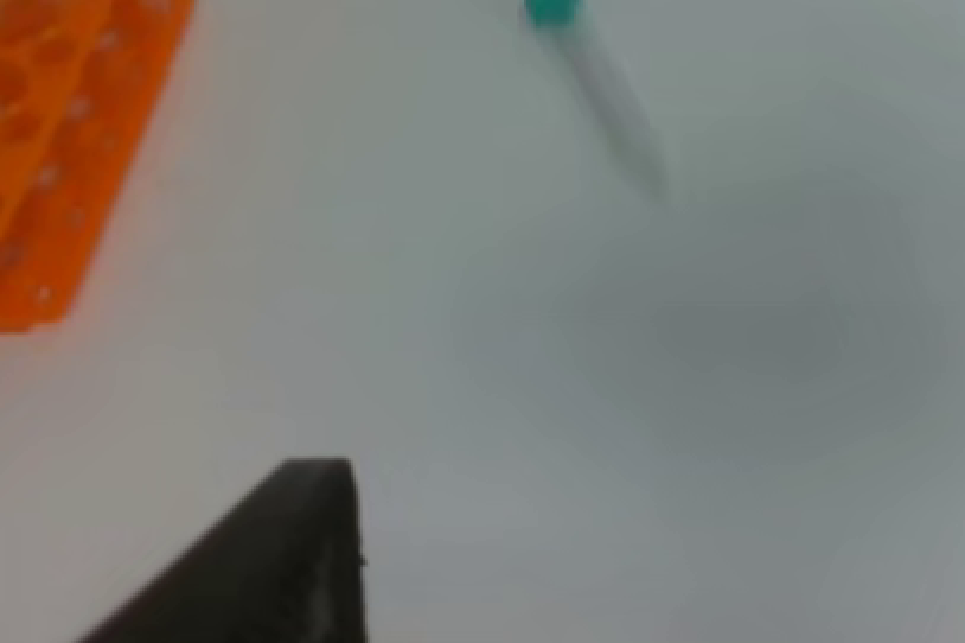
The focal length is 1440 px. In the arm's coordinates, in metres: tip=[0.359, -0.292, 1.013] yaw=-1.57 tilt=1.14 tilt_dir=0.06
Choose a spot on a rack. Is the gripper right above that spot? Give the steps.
Rack: at (3, 150)
Spot straight below the gripper: below the picture
Offset right in the picture ~ -0.231 m
Offset up in the picture ~ 0.272 m
Picture right, in the arm's axes = (cos(yaw), sin(yaw)) = (cos(-1.57), sin(-1.57)) = (0.001, -1.000)
Picture up, in the arm's axes = (-sin(yaw), cos(yaw)) = (1.000, 0.001)
Move = offset right * picture right + offset up * picture up = -0.231 * (0.001, -1.000) + 0.272 * (1.000, 0.001) = (0.272, 0.231) m
New position = tip + move = (0.359, -0.292) + (0.272, 0.231) = (0.631, -0.061) m
Length of the move = sqrt(0.272**2 + 0.231**2) = 0.357 m
Lined up (within 0.02 m)? 0.357 >= 0.02, so no
